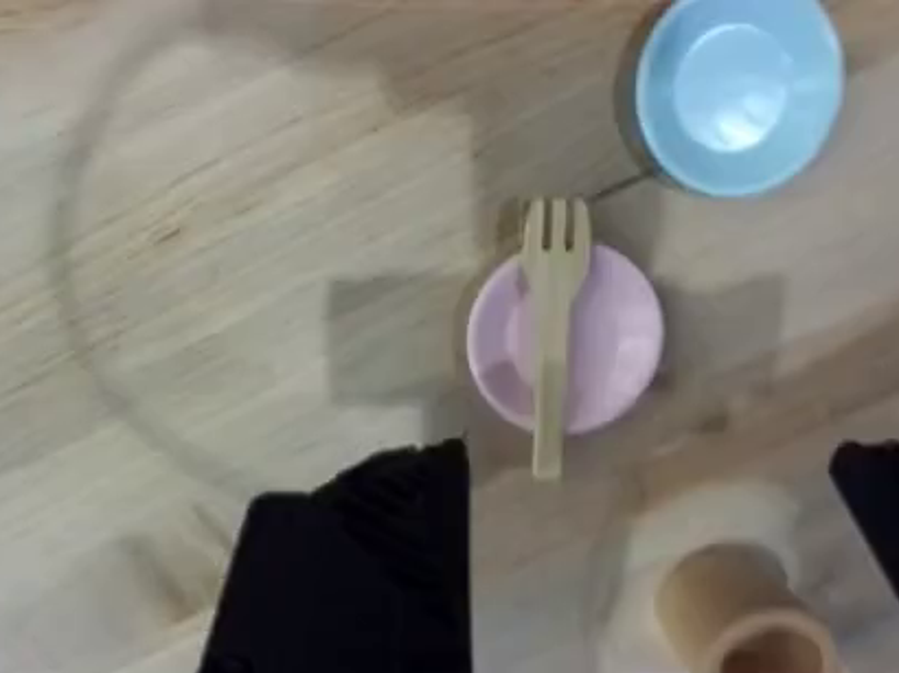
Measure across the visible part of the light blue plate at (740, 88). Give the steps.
Actual size ~ 7.9 cm
Opposite edges: (632, 98), (840, 98)
Size in the image = 840 - 632 = 208 px
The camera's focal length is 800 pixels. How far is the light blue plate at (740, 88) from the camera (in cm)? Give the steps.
Distance from the camera = focal length * actual size / size in the image = 800 * 7.9 / 208 = 30.4 cm
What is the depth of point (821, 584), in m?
0.375
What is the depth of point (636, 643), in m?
0.374
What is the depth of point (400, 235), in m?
0.311
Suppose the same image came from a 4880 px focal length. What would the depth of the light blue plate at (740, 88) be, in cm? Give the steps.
Distance from the camera = focal length * actual size / size in the image = 4880 * 7.9 / 208 = 185.3 cm
